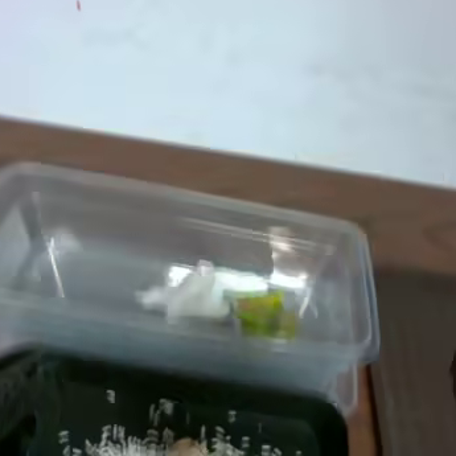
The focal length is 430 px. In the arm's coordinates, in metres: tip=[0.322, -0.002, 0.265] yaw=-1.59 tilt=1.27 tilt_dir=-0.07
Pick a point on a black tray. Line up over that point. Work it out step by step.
Black tray: at (225, 406)
Going straight down, the gripper lands: below the picture
Offset right in the picture: about 0.027 m
Offset up in the picture: about 0.102 m
Picture right, in the arm's axes = (cos(yaw), sin(yaw)) = (cos(-1.59), sin(-1.59)) = (-0.019, -1.000)
Picture up, in the arm's axes = (-sin(yaw), cos(yaw)) = (1.000, -0.019)
Move = offset right * picture right + offset up * picture up = 0.027 * (-0.019, -1.000) + 0.102 * (1.000, -0.019) = (0.101, -0.029) m
New position = tip + move = (0.322, -0.002) + (0.101, -0.029) = (0.423, -0.031) m
Distance to move = sqrt(0.101^2 + (-0.029)^2) = 0.105 m
Already lined up (within 0.02 m)? 0.105 >= 0.02, so no
